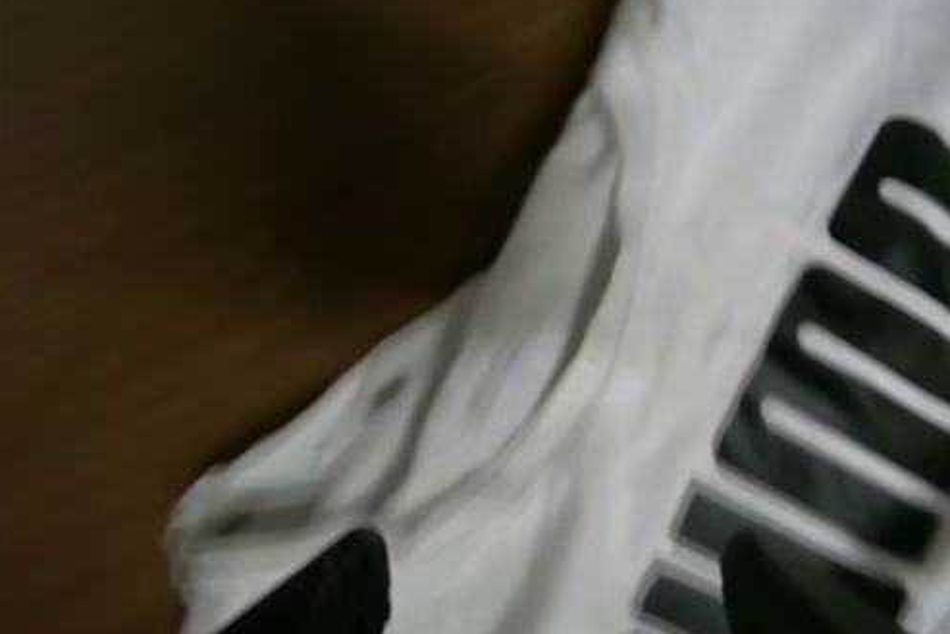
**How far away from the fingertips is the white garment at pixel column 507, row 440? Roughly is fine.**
I'd put it at 0.11 m.

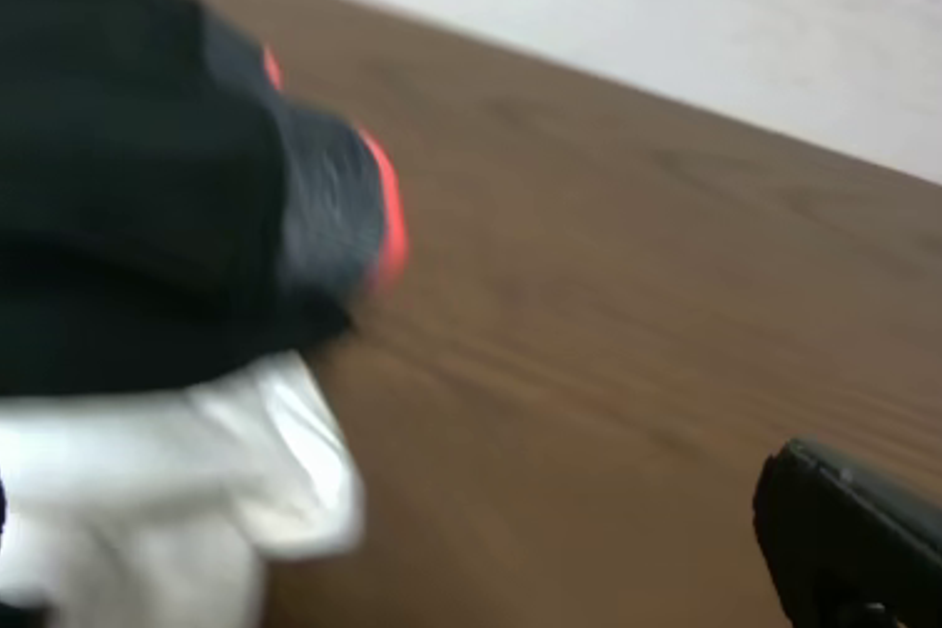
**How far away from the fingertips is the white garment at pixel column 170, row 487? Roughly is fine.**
I'd put it at 0.12 m.

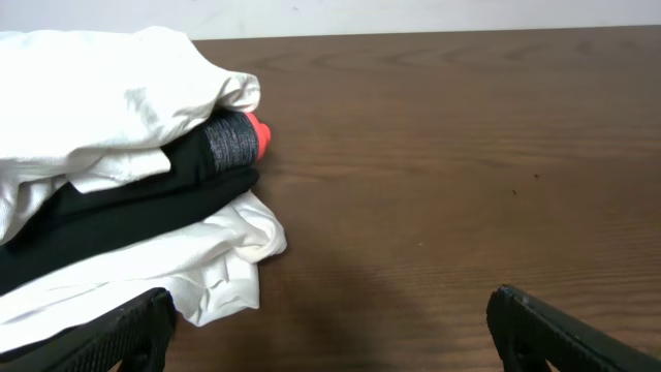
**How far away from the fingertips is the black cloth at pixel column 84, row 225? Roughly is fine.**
I'd put it at 0.16 m.

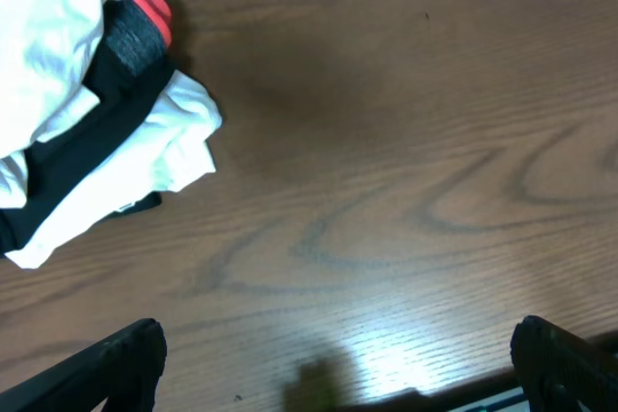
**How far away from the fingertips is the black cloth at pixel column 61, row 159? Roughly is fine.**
I'd put it at 0.26 m.

